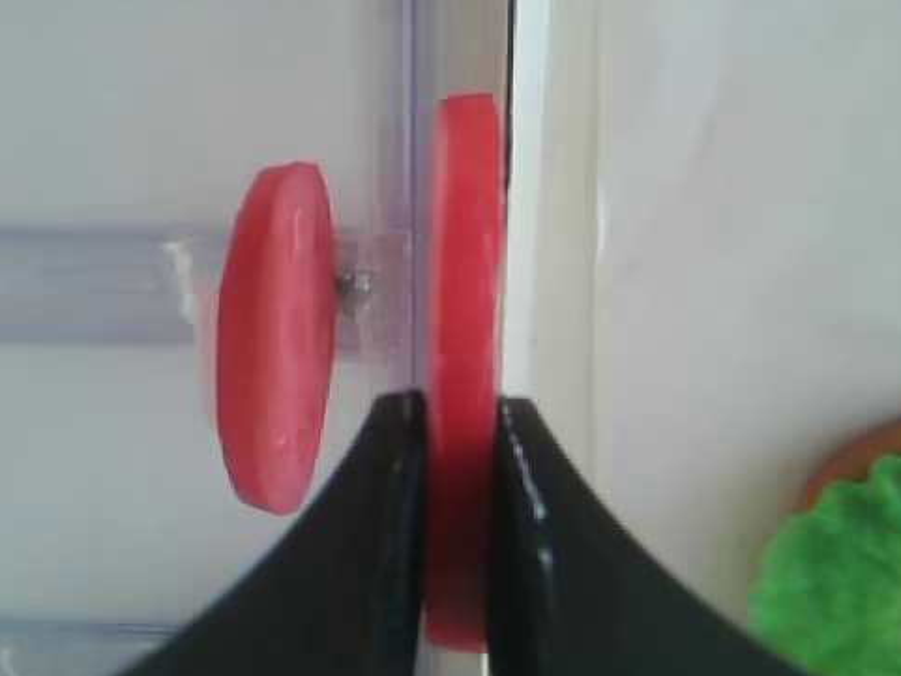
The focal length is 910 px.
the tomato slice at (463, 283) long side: 6.6 cm
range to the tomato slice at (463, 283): 10.3 cm
